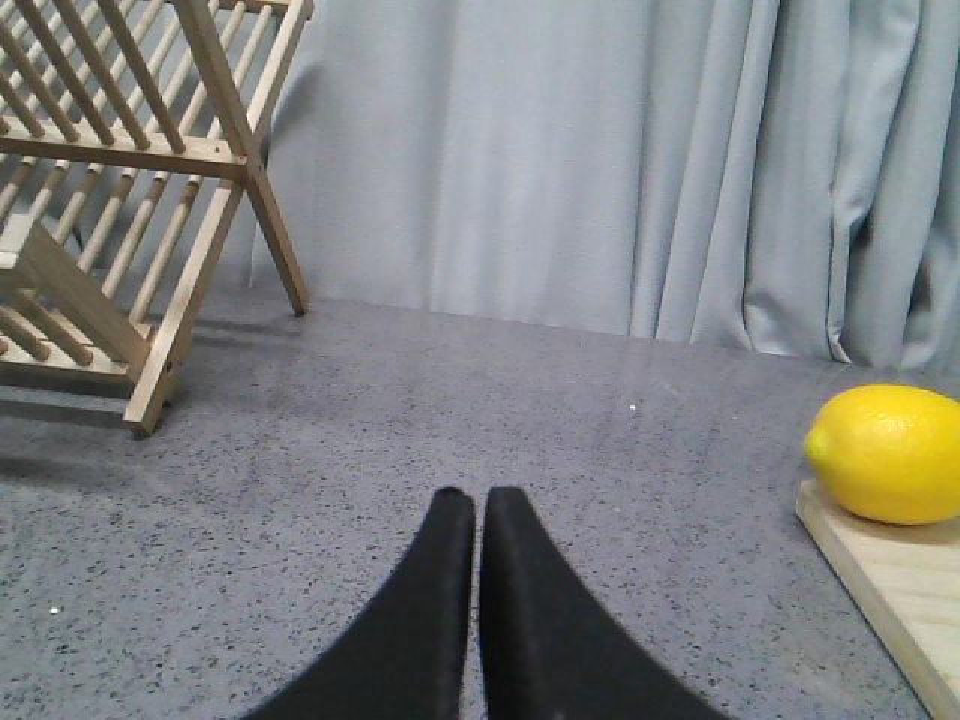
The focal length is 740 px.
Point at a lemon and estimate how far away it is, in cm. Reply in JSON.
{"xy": [881, 446], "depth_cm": 32.9}
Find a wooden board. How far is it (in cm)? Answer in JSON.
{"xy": [897, 570], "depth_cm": 31.5}
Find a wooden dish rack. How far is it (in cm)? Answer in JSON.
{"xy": [95, 68], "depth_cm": 41.1}
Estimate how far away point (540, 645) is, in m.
0.07
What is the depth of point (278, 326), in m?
0.62
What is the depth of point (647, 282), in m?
0.71
